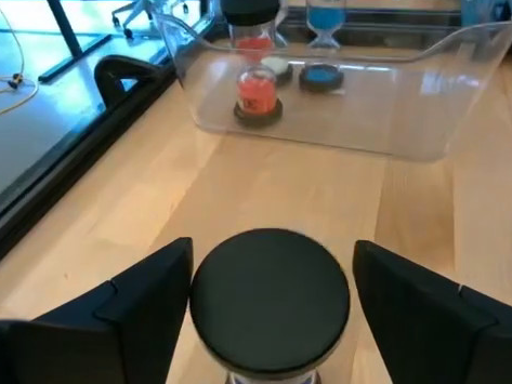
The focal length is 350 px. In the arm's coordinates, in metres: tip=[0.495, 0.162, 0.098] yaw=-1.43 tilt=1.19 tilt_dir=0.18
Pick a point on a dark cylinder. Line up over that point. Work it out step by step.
Dark cylinder: pixel (268, 289)
Spot straight below the gripper: (271, 253)
Error right in the picture: about -0.002 m
Error up in the picture: about -0.013 m
Picture right, in the arm's axes = (cos(yaw), sin(yaw)) = (cos(-1.43), sin(-1.43)) = (0.140, -0.990)
Picture up, in the arm's axes = (-sin(yaw), cos(yaw)) = (0.990, 0.140)
Move = error right * picture right + error up * picture up = -0.002 * (0.140, -0.990) + (-0.013) * (0.990, 0.140) = (-0.013, 0.000) m
Target = tip + move = (0.495, 0.162) + (-0.013, 0.000) = (0.482, 0.162) m
Length of the move = sqrt((-0.013)^2 + 0.000^2) = 0.013 m
Already lined up (within 0.02 m)? 0.013 < 0.02, so yes
